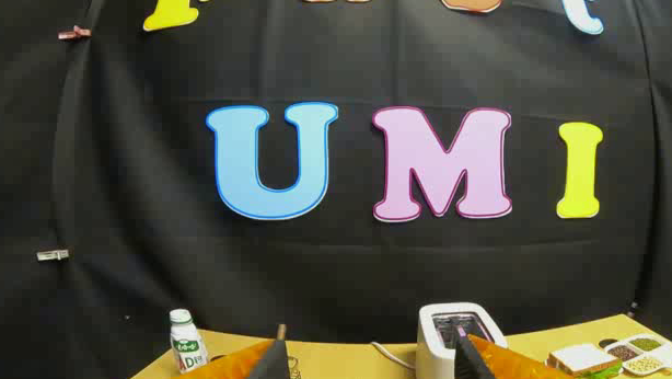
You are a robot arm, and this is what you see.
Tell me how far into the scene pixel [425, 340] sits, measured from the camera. Close to 51.4 centimetres.
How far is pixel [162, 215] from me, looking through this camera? It's 89.3 centimetres away.
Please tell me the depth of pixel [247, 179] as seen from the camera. Roughly 89.9 centimetres.
